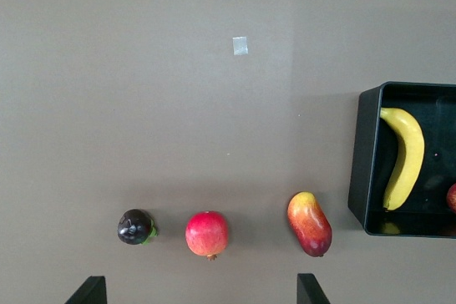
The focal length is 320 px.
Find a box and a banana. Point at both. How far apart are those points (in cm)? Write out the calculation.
Box: at (450, 114), depth ≈ 57.7 cm
Banana: at (407, 130), depth ≈ 54.7 cm
Offset across the image ≈ 10.0 cm
Depth offset = 57.7 - 54.7 = 3.0 cm
Straight-line distance = sqrt(offset across the image^2 + depth offset^2) = sqrt(10.0^2 + 3.0^2) = 10.4 cm
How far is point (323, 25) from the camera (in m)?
0.556
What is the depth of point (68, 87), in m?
0.575
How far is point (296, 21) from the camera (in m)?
0.555
